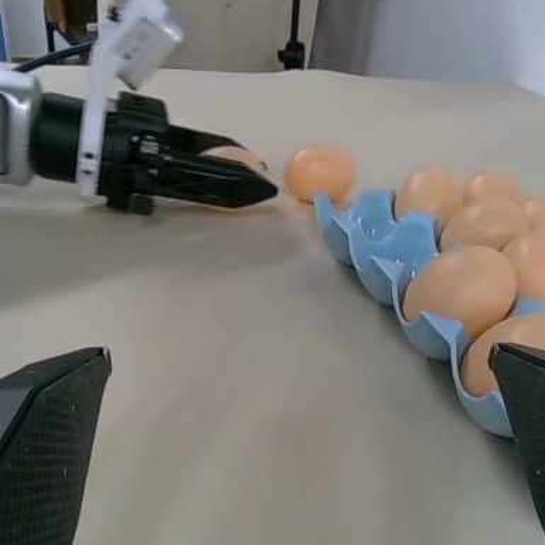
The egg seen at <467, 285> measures forty-one millimetres across.
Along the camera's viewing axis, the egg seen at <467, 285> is two hundred thirty-two millimetres out.
